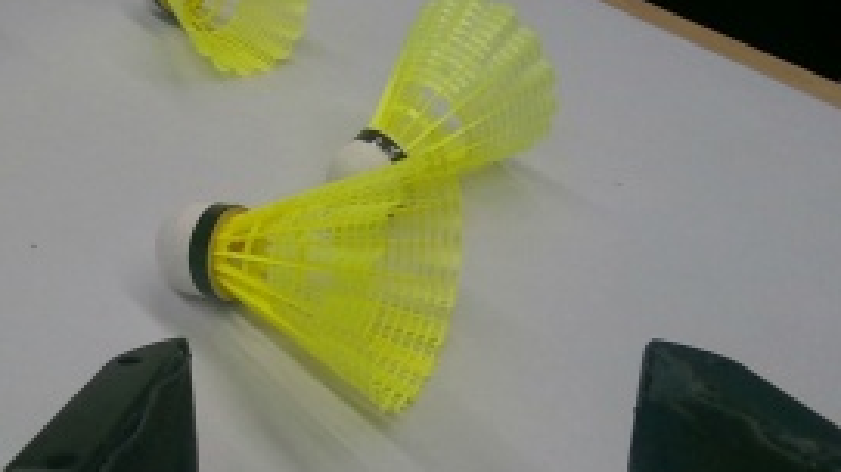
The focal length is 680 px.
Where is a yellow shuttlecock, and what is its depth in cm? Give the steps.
Position in the image: (234, 4)
Endpoints: (175, 20), (302, 20)
Size in pixels = 302 - 175 = 127 px
Actual size ≈ 5.5 cm
Distance from the camera = focal length × actual size / size in pixels = 680 × 5.5 / 127 = 29.4 cm
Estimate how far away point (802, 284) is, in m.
0.24
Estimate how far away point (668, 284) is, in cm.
22.9
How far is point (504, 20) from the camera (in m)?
0.22
